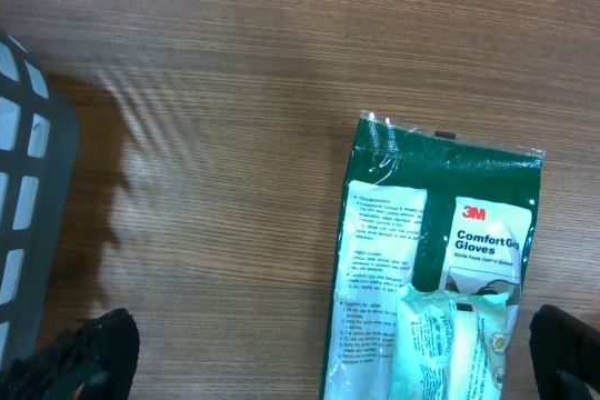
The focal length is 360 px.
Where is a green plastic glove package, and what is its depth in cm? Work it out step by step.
Location: (442, 190)
Opposite edges: (335, 253), (520, 290)
Apparent span = √((520 − 335)² + (290 − 253)²) = 189 px
Actual span ≈ 12.8 cm
Depth = focal length × actual span / apparent span = 360 × 12.8 / 189 = 24.4 cm
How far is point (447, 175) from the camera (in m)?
0.235
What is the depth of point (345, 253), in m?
0.230
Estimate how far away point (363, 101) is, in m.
0.252
